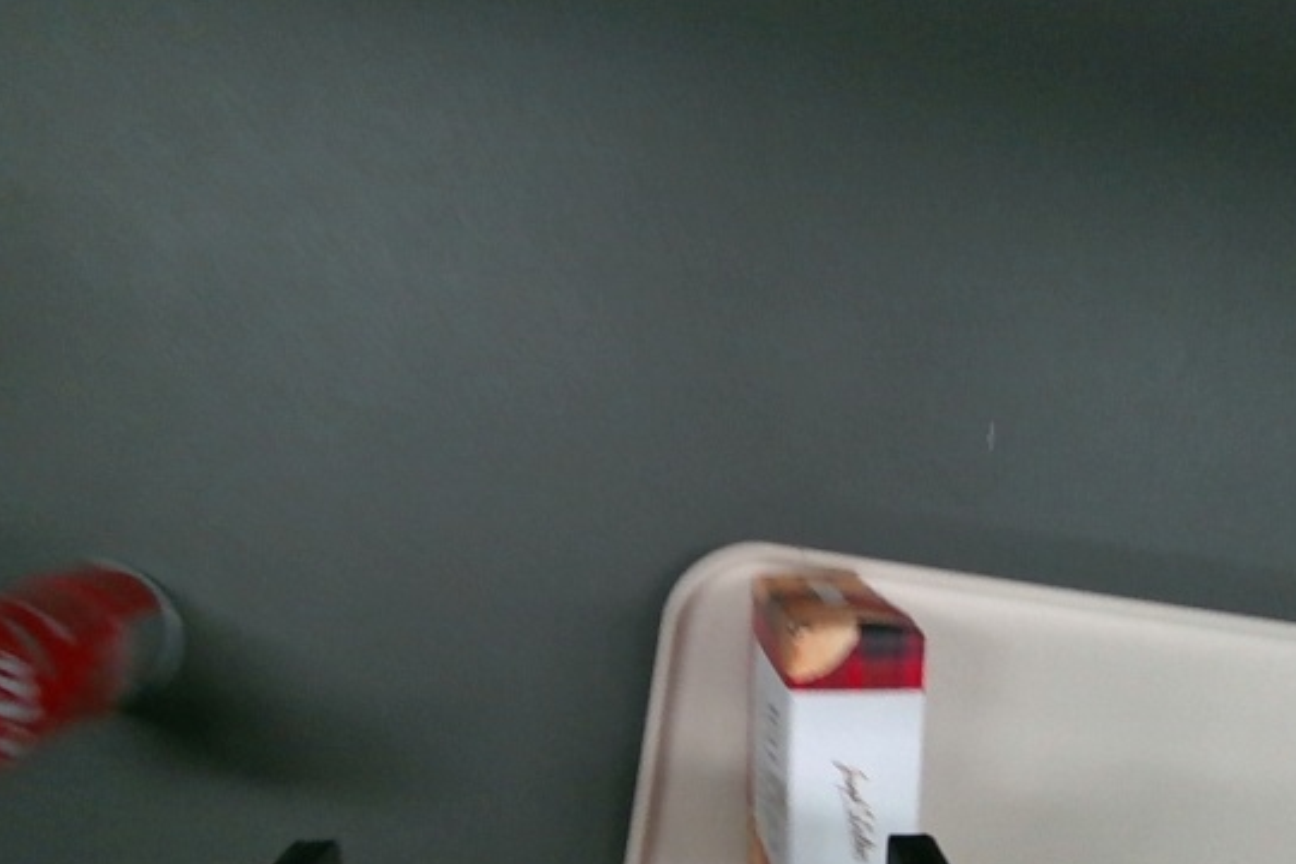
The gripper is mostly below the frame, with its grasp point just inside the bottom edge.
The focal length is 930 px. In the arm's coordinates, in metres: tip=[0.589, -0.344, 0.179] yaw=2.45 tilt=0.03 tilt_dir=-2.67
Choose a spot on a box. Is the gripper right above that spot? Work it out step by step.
Box: pixel (838, 769)
Where the gripper would land: (636, 604)
Gap right in the picture ≈ 0.057 m
Gap up in the picture ≈ -0.023 m
Picture right, in the arm's axes = (cos(yaw), sin(yaw)) = (cos(2.45), sin(2.45)) = (-0.770, 0.638)
Picture up, in the arm's axes = (-sin(yaw), cos(yaw)) = (-0.638, -0.770)
Move = gap right · picture right + gap up · picture up = 0.057 · (-0.770, 0.638) + (-0.023) · (-0.638, -0.770) = (-0.029, 0.054) m
Target = tip + move = (0.589, -0.344) + (-0.029, 0.054) = (0.560, -0.290) m
Length of the move = √((-0.029)² + 0.054²) = 0.061 m
Lined up (within 0.02 m)? 0.061 ≥ 0.02, so no
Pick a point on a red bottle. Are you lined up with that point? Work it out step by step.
Red bottle: pixel (10, 675)
Where the gripper would land: (636, 604)
Gap right in the picture ≈ -0.171 m
Gap up in the picture ≈ 0.005 m (measured parallel to the ground, though from here the point appears below the landing spot)
Picture right, in the arm's axes = (cos(yaw), sin(yaw)) = (cos(2.45), sin(2.45)) = (-0.770, 0.638)
Picture up, in the arm's axes = (-sin(yaw), cos(yaw)) = (-0.638, -0.770)
Move = gap right · picture right + gap up · picture up = -0.171 · (-0.770, 0.638) + 0.005 · (-0.638, -0.770) = (0.128, -0.113) m
Target = tip + move = (0.589, -0.344) + (0.128, -0.113) = (0.717, -0.457) m
Length of the move = √(0.128² + (-0.113)²) = 0.171 m
Lined up (within 0.02 m)? 0.171 ≥ 0.02, so no
